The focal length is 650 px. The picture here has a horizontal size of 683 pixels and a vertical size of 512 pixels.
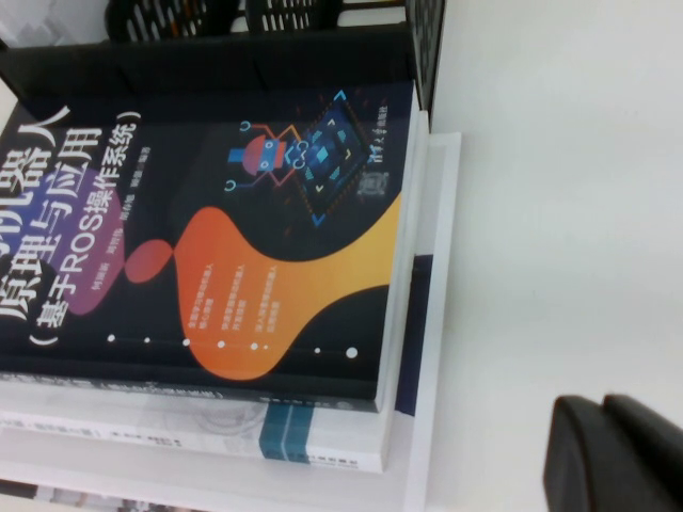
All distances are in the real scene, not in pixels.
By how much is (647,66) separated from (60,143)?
0.345 metres

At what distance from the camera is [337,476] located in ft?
0.906

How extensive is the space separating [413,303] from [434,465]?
0.248 ft

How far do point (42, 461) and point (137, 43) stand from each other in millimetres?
216

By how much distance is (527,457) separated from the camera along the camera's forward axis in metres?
0.286

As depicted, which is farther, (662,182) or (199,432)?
(662,182)

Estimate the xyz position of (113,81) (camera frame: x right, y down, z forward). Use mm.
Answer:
(-128, -108, 370)

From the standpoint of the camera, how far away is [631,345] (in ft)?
0.997

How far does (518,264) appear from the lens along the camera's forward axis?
336 mm

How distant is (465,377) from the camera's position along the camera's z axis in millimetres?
309

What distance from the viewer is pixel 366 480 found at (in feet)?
0.898

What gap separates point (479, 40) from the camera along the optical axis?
1.393 feet

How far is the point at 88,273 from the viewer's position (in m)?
0.319

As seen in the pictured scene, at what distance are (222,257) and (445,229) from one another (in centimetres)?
11.5

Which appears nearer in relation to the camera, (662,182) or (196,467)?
(196,467)

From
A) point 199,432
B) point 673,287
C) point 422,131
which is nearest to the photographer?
point 199,432

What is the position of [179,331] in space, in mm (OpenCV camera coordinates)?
(-72, 27, 292)

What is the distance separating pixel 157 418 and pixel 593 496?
0.238 m

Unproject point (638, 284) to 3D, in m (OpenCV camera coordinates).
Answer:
(0.146, 0.006, 0.319)

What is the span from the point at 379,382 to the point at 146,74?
21.9 cm

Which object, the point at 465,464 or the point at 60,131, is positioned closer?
the point at 465,464

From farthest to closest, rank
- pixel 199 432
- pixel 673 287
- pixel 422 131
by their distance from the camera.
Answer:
pixel 422 131 > pixel 673 287 > pixel 199 432

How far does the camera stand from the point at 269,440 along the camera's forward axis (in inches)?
10.78
